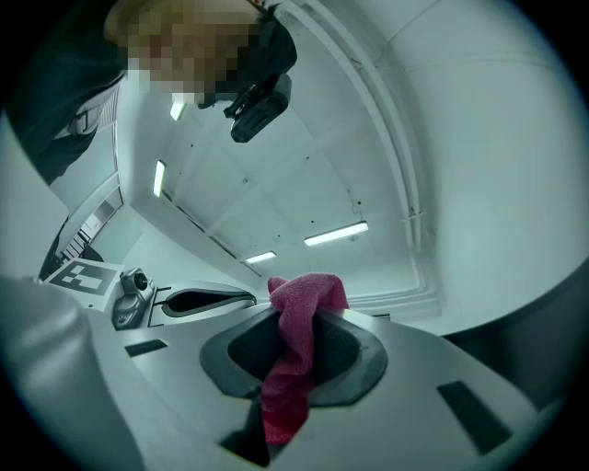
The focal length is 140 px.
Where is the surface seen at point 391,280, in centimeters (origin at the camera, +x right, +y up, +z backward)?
(185.9, -84.4, -233.4)

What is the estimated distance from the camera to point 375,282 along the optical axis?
2519mm

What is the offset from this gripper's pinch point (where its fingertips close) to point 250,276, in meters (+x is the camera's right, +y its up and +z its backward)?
(-1.610, -1.383, -4.692)

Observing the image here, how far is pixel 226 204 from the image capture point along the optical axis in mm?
3054

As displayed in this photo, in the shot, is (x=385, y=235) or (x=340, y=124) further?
(x=385, y=235)

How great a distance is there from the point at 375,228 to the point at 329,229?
924mm

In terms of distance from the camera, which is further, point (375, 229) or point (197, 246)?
point (197, 246)

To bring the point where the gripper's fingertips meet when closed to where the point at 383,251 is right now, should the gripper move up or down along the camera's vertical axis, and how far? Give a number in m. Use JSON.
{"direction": "down", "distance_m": 0.278}

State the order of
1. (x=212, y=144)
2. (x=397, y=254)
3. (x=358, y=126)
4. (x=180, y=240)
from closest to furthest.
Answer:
(x=358, y=126) < (x=212, y=144) < (x=397, y=254) < (x=180, y=240)

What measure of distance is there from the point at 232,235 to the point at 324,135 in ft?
11.323

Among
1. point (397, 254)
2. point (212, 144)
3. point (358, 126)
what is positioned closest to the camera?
point (358, 126)

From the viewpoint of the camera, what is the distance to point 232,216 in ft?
10.801

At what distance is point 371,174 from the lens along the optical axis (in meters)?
1.904

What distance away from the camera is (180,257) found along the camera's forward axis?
315.8 cm

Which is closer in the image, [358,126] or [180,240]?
[358,126]

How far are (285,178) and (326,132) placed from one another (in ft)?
3.262

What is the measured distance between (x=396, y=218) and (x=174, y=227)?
5429 mm

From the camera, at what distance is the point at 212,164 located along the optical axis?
2351mm

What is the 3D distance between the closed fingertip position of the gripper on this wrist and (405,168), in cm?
190.5

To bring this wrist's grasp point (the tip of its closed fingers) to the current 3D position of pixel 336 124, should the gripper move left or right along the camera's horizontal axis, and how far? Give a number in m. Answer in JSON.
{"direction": "right", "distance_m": 0.553}

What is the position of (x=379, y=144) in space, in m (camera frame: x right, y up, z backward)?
(1.162, 1.274, -1.557)

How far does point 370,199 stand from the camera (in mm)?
2206

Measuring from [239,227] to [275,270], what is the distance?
2032mm

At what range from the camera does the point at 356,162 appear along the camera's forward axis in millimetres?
1842

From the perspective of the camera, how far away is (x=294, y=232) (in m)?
3.242

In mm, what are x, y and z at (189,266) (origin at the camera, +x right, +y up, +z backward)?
(-2928, -816, -3253)

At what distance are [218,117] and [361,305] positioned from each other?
14.176 feet
